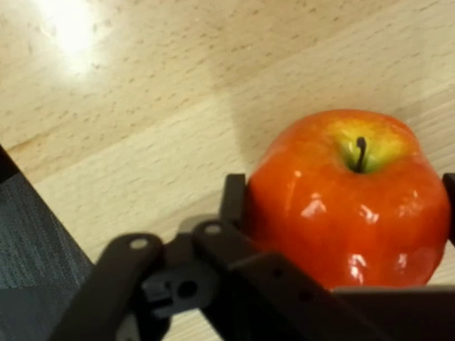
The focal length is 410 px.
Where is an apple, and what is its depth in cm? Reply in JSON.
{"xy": [350, 209], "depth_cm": 12.7}
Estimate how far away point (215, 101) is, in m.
0.185
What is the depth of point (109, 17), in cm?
17.2
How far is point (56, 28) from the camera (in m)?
0.175
